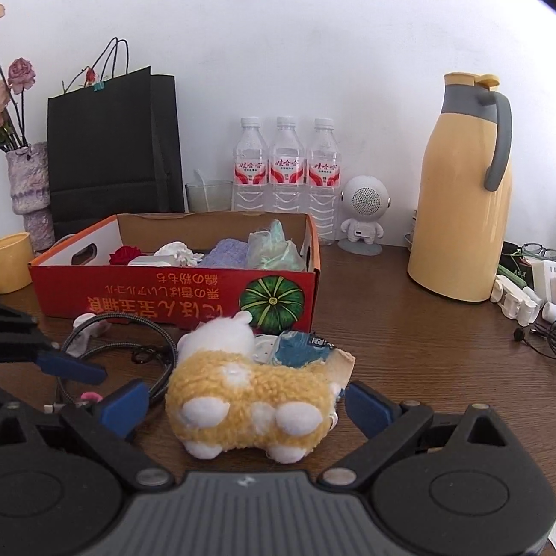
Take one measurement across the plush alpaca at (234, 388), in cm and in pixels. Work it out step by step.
Real size ~ 9.9 cm
Endpoints: (175, 369), (335, 421)
Apparent size = sqrt((335 - 175)**2 + (421 - 369)**2) = 168 px
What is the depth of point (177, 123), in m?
0.513
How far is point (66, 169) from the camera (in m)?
0.488
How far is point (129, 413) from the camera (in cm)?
10.8
